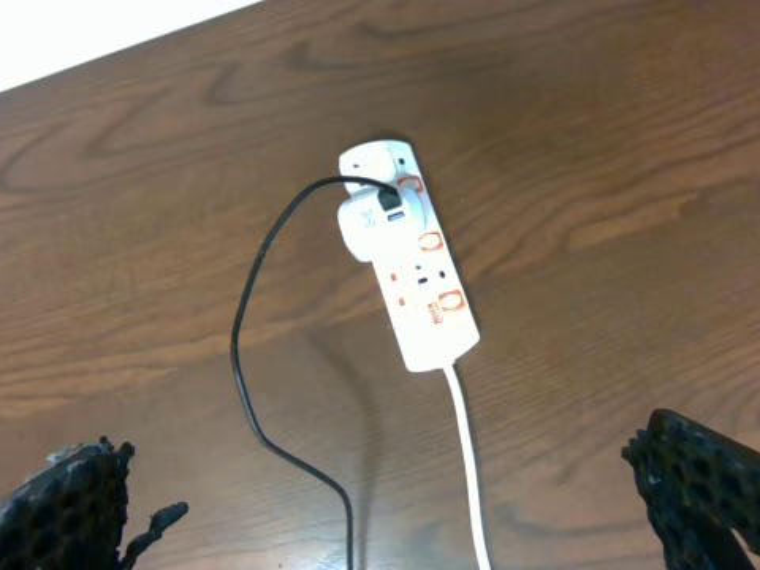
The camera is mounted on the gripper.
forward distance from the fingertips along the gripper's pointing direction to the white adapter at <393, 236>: 32 centimeters
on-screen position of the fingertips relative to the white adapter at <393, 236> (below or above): below
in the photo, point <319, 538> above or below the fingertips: below
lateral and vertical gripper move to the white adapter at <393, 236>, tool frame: right: 2 centimeters and down: 7 centimeters
